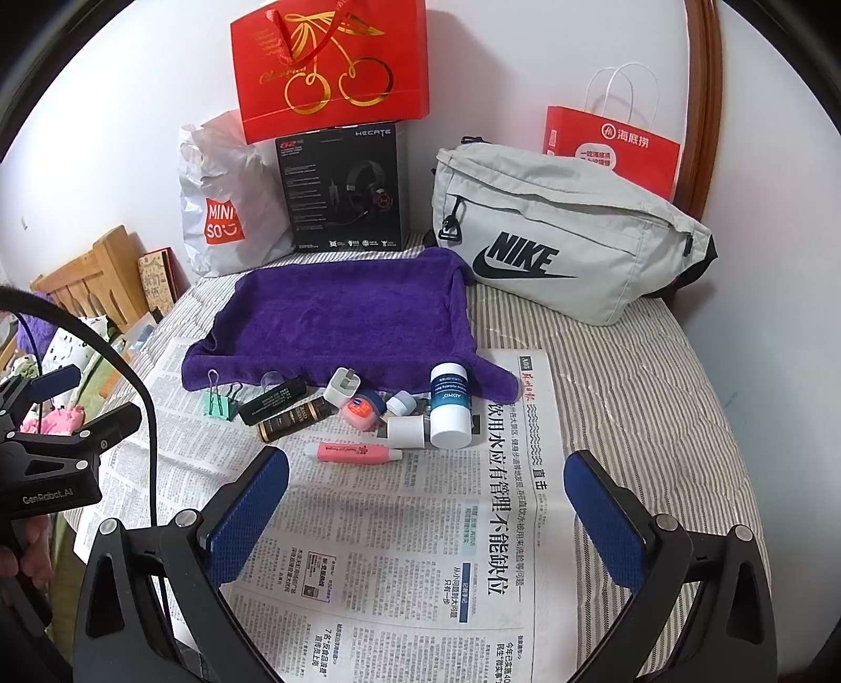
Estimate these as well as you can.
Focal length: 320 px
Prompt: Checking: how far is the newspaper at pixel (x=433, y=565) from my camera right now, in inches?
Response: 8.1 in, roughly.

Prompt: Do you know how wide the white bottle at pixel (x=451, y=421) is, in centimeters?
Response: Probably around 3.4 cm.

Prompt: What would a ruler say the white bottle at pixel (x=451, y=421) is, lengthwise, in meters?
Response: 0.081 m end to end.

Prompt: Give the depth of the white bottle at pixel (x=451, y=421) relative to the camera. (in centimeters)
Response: About 26.6 cm from the camera.

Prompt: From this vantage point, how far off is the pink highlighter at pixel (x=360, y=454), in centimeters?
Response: 26.7 cm or so.

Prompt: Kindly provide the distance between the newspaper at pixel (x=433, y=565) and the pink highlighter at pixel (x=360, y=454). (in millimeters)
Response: Around 113 mm.

